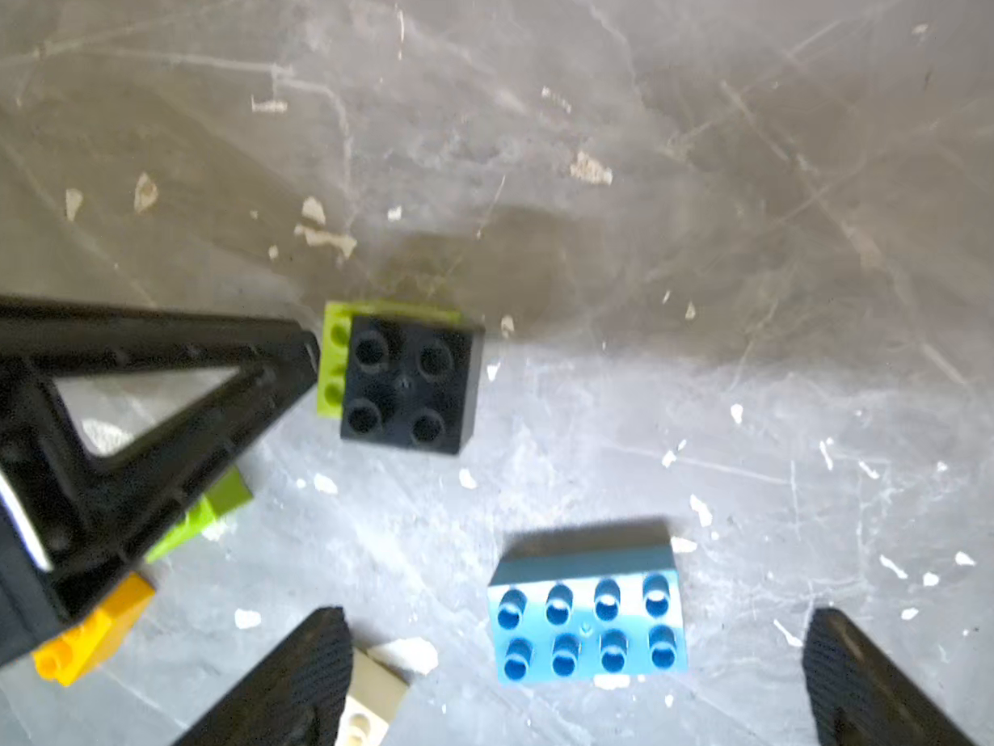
what move, relative to the hand itself, reaches the lime green brick located at (326, 369)
Report lengths in inches.

Left: 3.0 inches / up: 0.1 inches / forward: 3.2 inches.

How far must the end effector move forward until its tips are level with the blue lego brick located at (584, 612)? Report lengths in inches.

2.4 inches.

Where does the blue lego brick located at (584, 612) sit laterally compared with the fingertips? Report lengths in inches.

Right: 0.2 inches.

